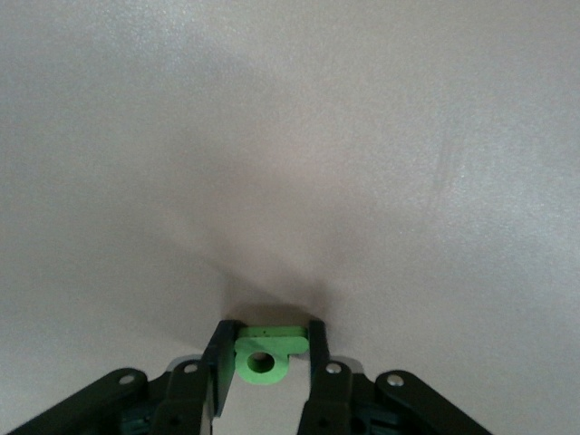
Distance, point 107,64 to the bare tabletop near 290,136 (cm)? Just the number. 7.5
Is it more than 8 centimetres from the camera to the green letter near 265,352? Yes
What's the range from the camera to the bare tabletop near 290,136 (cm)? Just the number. 13.6
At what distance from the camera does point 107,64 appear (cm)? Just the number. 13.2
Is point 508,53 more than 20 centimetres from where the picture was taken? No
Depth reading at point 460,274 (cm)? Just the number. 14.6
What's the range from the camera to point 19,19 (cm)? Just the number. 13.0
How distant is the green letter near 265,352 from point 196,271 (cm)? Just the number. 4.8
